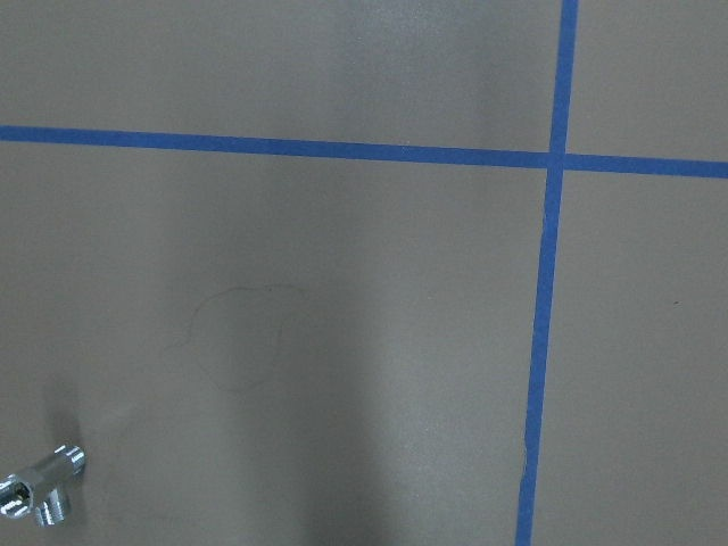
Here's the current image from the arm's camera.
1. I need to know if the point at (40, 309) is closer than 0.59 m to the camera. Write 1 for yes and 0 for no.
1
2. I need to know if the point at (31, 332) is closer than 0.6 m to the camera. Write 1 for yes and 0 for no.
1
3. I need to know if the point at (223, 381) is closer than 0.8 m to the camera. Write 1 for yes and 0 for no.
1
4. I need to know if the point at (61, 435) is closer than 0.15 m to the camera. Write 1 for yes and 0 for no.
0
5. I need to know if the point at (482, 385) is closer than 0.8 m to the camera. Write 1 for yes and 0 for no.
1
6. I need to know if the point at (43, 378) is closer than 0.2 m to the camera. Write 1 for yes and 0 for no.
0
